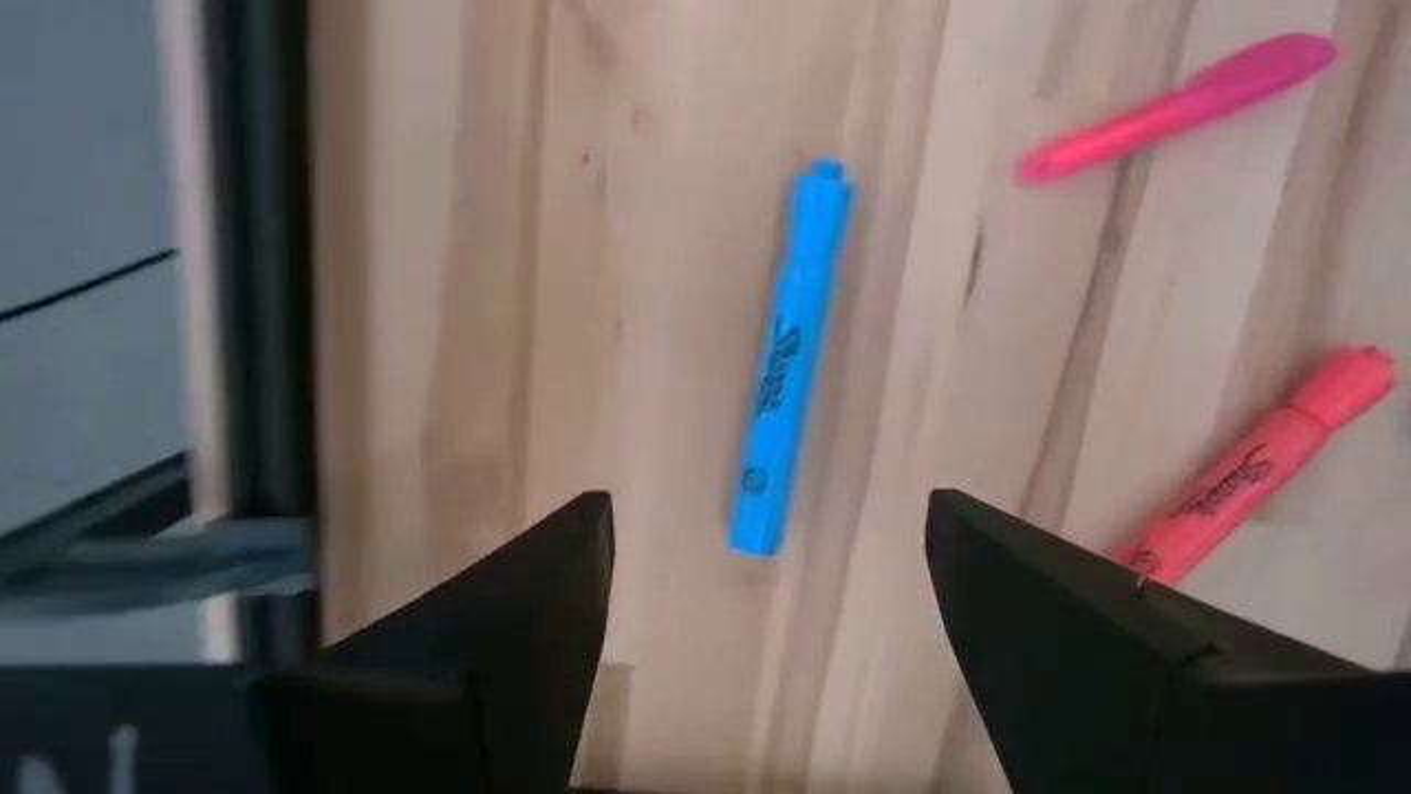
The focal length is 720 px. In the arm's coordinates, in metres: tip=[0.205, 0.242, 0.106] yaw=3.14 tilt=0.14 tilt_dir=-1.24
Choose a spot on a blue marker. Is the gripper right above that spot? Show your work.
Blue marker: pixel (777, 420)
Where the gripper would land: (763, 389)
Error right in the picture ~ 0.004 m
Error up in the picture ~ -0.009 m
Picture right, in the arm's axes = (cos(yaw), sin(yaw)) = (cos(3.14), sin(3.14)) = (-1.000, 0.002)
Picture up, in the arm's axes = (-sin(yaw), cos(yaw)) = (-0.002, -1.000)
Move = error right * picture right + error up * picture up = 0.004 * (-1.000, 0.002) + (-0.009) * (-0.002, -1.000) = (-0.004, 0.009) m
New position = tip + move = (0.205, 0.242) + (-0.004, 0.009) = (0.201, 0.251) m
Length of the move = sqrt((-0.004)**2 + 0.009**2) = 0.010 m
Lined up (within 0.02 m)? 0.010 < 0.02, so yes
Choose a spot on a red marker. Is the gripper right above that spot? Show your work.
Red marker: pixel (1257, 462)
Where the gripper would land: (763, 389)
Error right in the picture ~ 0.160 m
Error up in the picture ~ -0.026 m
Picture right, in the arm's axes = (cos(yaw), sin(yaw)) = (cos(3.14), sin(3.14)) = (-1.000, 0.002)
Picture up, in the arm's axes = (-sin(yaw), cos(yaw)) = (-0.002, -1.000)
Move = error right * picture right + error up * picture up = 0.160 * (-1.000, 0.002) + (-0.026) * (-0.002, -1.000) = (-0.160, 0.026) m
New position = tip + move = (0.205, 0.242) + (-0.160, 0.026) = (0.045, 0.268) m
Length of the move = sqrt((-0.160)**2 + 0.026**2) = 0.162 m
Lined up (within 0.02 m)? 0.162 >= 0.02, so no
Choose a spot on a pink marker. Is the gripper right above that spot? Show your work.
Pink marker: pixel (1182, 104)
Where the gripper would land: (763, 389)
Error right in the picture ~ 0.121 m
Error up in the picture ~ 0.082 m
Picture right, in the arm's axes = (cos(yaw), sin(yaw)) = (cos(3.14), sin(3.14)) = (-1.000, 0.002)
Picture up, in the arm's axes = (-sin(yaw), cos(yaw)) = (-0.002, -1.000)
Move = error right * picture right + error up * picture up = 0.121 * (-1.000, 0.002) + 0.082 * (-0.002, -1.000) = (-0.121, -0.082) m
New position = tip + move = (0.205, 0.242) + (-0.121, -0.082) = (0.084, 0.160) m
Length of the move = sqrt((-0.121)**2 + (-0.082)**2) = 0.146 m
Lined up (within 0.02 m)? 0.146 >= 0.02, so no
